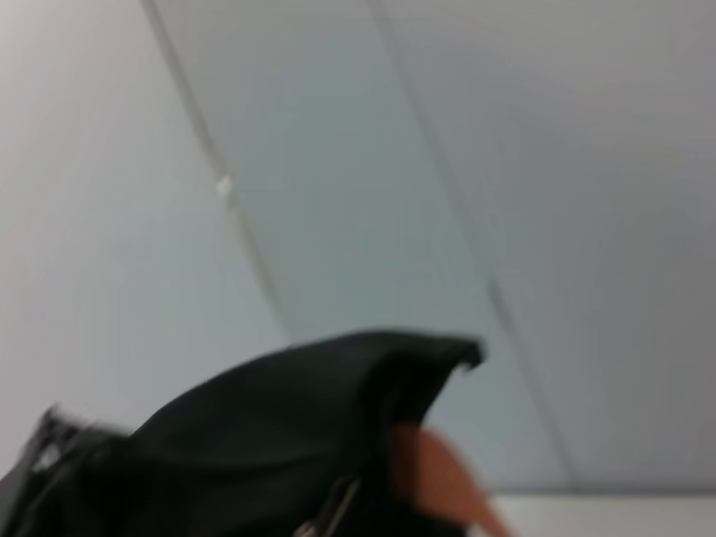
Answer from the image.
From this vantage point, how far off is the surface at (250, 155)? I need it in inches.
About 36.7 in.
What distance separates the surface at (197, 236) from the camera? I need it in inches.
Estimated at 38.2 in.
Let me know the depth of the surface at (343, 150). I need it in inches.
Around 31.9 in.
